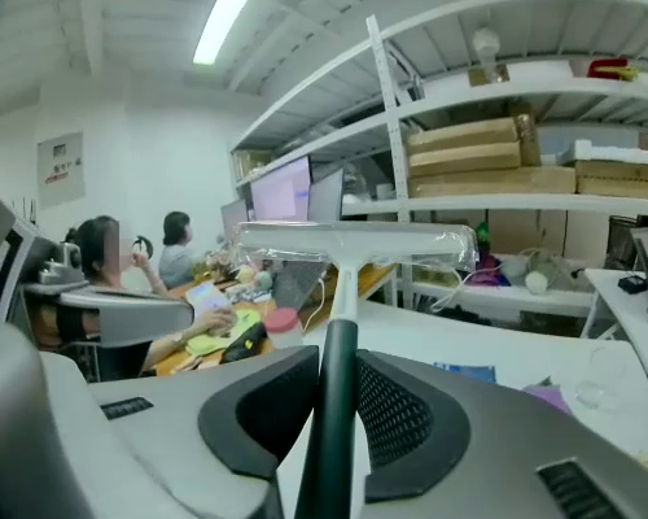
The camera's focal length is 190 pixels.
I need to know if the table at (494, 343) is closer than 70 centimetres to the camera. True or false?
true
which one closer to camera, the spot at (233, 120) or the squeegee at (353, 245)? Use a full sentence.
Out of the spot at (233, 120) and the squeegee at (353, 245), closest to the camera is the squeegee at (353, 245).
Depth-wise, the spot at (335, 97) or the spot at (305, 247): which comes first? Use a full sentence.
The nearer to the camera, of the spot at (335, 97) and the spot at (305, 247), is the spot at (305, 247).
